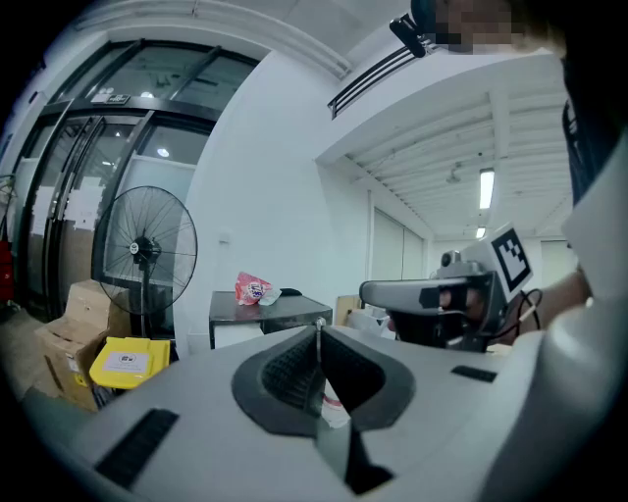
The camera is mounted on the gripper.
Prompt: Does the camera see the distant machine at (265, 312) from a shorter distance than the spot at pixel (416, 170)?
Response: Yep.

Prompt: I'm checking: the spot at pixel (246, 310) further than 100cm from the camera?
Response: Nope.

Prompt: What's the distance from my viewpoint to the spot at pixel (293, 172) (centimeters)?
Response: Approximately 156.4cm.

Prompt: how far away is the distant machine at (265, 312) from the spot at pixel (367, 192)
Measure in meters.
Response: Approximately 2.487m.

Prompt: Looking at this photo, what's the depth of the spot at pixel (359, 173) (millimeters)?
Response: Approximately 2185mm.

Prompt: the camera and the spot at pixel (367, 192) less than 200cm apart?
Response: Nope.

